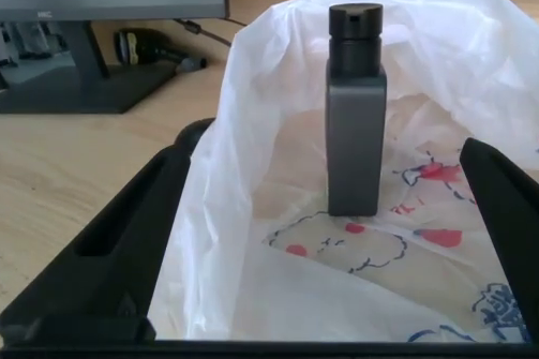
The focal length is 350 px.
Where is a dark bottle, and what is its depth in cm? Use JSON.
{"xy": [357, 78], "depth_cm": 22.5}
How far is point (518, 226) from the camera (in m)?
0.091
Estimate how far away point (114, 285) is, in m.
0.073
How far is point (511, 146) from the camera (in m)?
0.289
